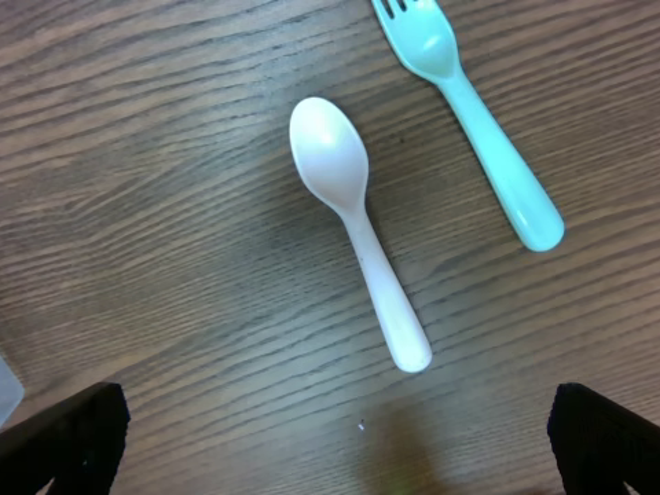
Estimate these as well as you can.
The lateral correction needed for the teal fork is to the right.
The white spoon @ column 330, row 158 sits 203 mm from the camera.
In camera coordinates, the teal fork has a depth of 190 mm.
